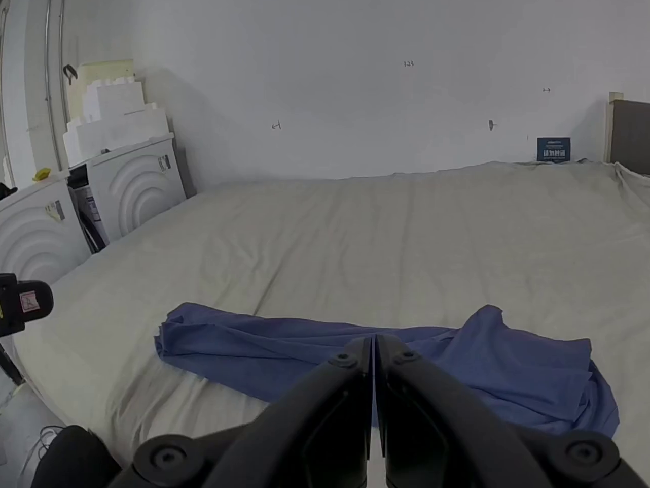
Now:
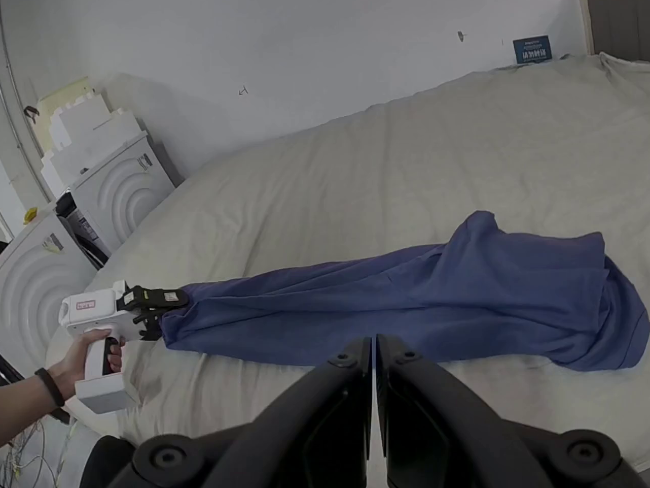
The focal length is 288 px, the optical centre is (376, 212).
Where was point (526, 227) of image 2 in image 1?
[527, 325]
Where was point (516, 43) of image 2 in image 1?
[540, 141]
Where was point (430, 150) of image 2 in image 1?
[448, 234]
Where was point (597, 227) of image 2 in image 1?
[587, 334]
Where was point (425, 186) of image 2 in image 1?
[441, 269]
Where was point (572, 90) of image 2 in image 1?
[584, 198]
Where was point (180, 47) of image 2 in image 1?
[228, 65]
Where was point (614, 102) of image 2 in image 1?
[620, 216]
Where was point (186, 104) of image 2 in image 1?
[219, 121]
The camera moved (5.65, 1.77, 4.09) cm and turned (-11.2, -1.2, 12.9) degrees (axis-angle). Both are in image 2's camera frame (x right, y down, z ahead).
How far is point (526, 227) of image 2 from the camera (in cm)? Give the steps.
Match in image 1: (527, 325)
Lens distortion: too large to triangulate
Estimated depth ~ 34.1 cm
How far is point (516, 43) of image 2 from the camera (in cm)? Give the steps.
Match in image 1: (540, 141)
Lens distortion: too large to triangulate
Estimated depth ~ 99.6 cm
